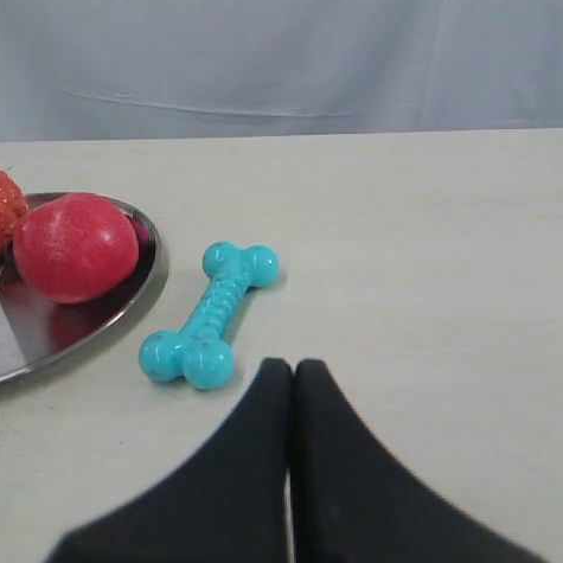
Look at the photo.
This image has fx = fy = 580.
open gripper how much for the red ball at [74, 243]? 82 mm.
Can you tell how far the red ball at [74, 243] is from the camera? 400 mm.
